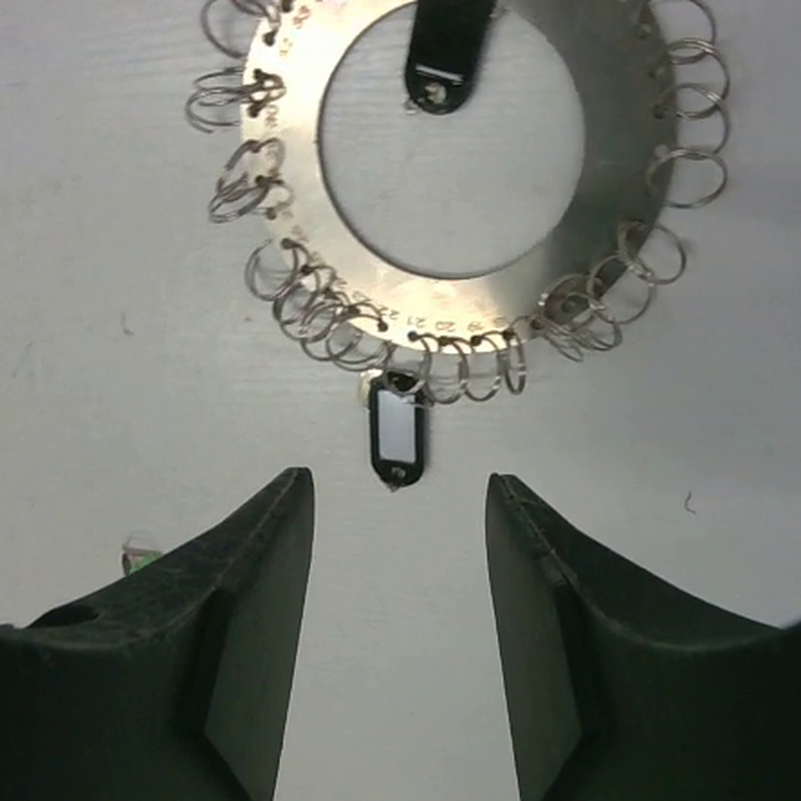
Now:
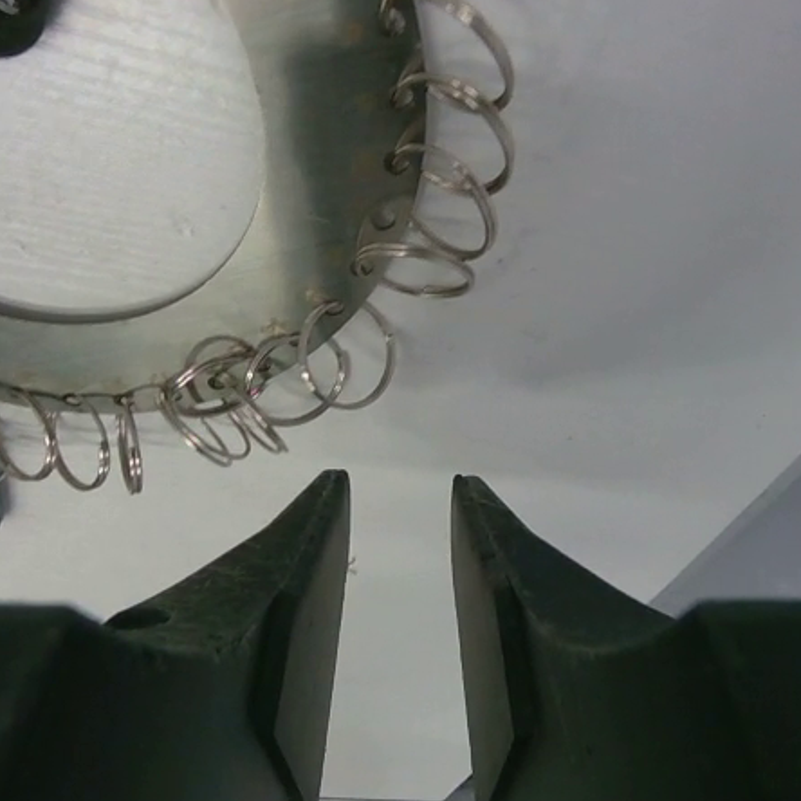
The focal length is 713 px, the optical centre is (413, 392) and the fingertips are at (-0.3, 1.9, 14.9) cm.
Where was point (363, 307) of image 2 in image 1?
[657, 225]
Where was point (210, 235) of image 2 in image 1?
[556, 195]
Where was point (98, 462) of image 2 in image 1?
[492, 383]
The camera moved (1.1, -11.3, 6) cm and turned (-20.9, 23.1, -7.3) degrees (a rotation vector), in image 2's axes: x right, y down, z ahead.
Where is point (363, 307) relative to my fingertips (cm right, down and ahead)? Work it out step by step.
In image 1: (657, 225)
Lens distortion: small
Corrected for the turn = (657, 225) rotated by (20.9, -23.1, 7.3) degrees = (411, -51)
Disparity in y = -51 − 307 = -358 px
Pixels from centre = -51 − 392 = -443 px
Depth = (focal length × move down − pixels from centre × move ahead) / disparity = (713 × (-11.3) − (-443) × 6) / (-358) = (-8056.9 − (-2658)) / (-358) = -5398.9 / (-358) = 15.1 cm
Right of the camera = (x − centre x) × depth / focal length = (363 − 413) × 15.1 / 713 = -1.1 cm
Down from the camera = (y − centre y) × depth / focal length = (307 − 392) × 15.1 / 713 = -1.8 cm
Offset = (right, down, depth) − fingertips = (-1.1, -1.8, 15.1) − (-0.3, 1.9, 14.9) = (-0.8, -3.7, 0.2) cm
Between the fingers? no
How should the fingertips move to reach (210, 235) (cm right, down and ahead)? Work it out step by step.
In image 1: (556, 195)
Lens distortion: small
Corrected for the turn = (556, 195) rotated by (20.9, -23.1, 7.3) degrees = (309, -127)
Disparity in y = -127 − 235 = -362 px
Pixels from centre = -127 − 392 = -519 px
Depth = (focal length × move down − pixels from centre × move ahead) / disparity = (713 × (-11.3) − (-519) × 6) / (-362) = (-8056.9 − (-3114)) / (-362) = -4942.9 / (-362) = 13.7 cm
Right of the camera = (x − centre x) × depth / focal length = (210 − 413) × 13.7 / 713 = -3.9 cm
Down from the camera = (y − centre y) × depth / focal length = (235 − 392) × 13.7 / 713 = -3.0 cm
Offset = (right, down, depth) − fingertips = (-3.9, -3.0, 13.7) − (-0.3, 1.9, 14.9) = (-3.6, -4.9, -1.2) cm
Between the fingers? no
